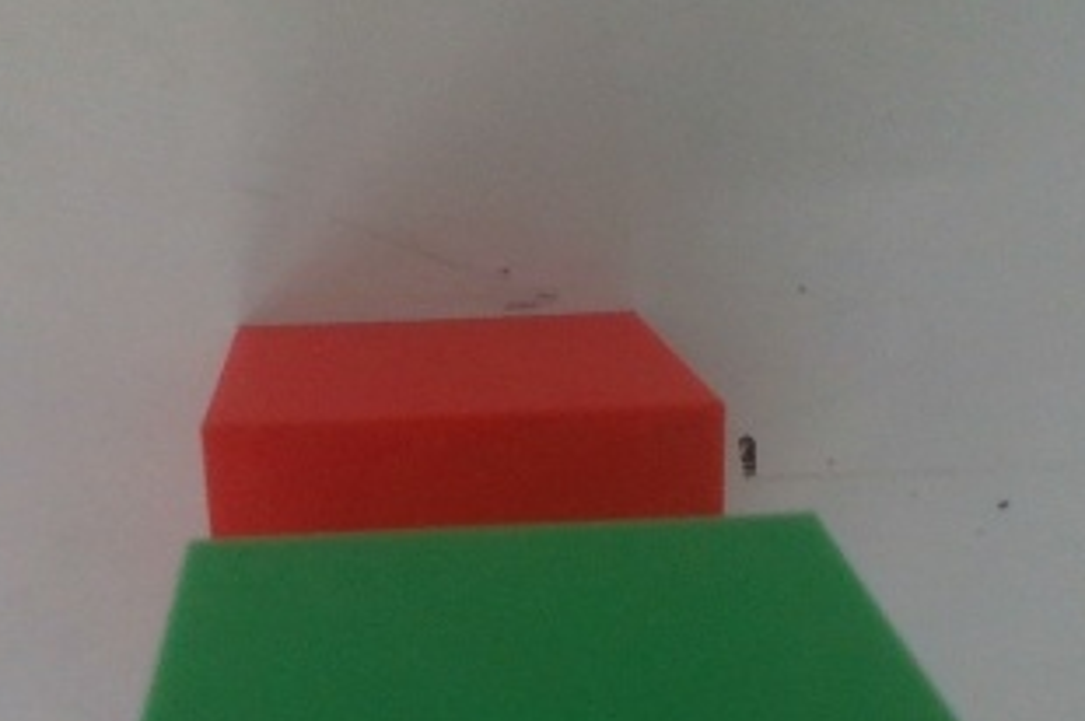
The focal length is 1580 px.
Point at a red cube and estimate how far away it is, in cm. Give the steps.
Pixel: (460, 421)
Edge pixels: (203, 433), (721, 412)
Apparent span = √((721 - 203)² + (433 - 412)²) = 518 px
True span ≈ 5.1 cm
Distance = focal length × true span / apparent span = 1580 × 5.1 / 518 = 15.6 cm
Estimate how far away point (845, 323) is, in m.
0.192
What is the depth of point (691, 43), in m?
0.181
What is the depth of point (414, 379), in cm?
15.8
